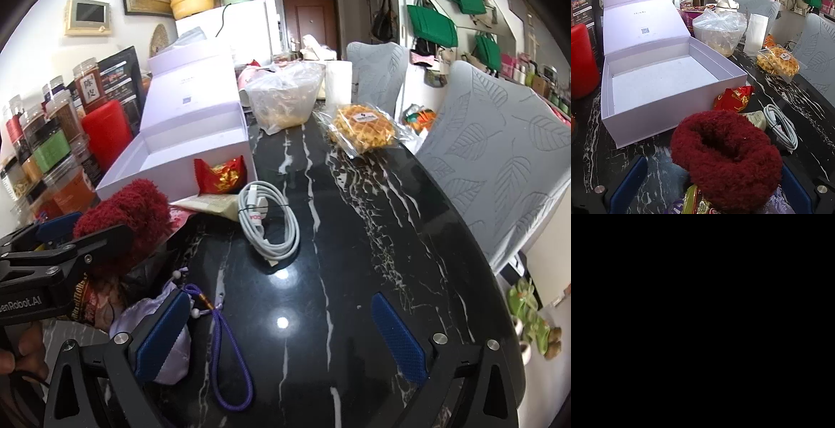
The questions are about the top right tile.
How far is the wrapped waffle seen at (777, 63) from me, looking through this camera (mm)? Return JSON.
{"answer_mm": 316}
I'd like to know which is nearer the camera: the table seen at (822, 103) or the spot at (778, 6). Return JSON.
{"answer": "table seen at (822, 103)"}
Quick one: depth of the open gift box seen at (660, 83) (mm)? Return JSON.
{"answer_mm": 301}
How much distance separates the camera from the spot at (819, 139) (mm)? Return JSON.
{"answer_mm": 209}
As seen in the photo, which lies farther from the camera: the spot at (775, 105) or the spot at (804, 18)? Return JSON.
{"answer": "spot at (804, 18)"}
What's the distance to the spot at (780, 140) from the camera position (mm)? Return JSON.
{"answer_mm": 187}
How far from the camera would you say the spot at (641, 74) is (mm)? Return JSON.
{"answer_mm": 326}
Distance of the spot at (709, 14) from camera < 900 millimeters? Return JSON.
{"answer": true}
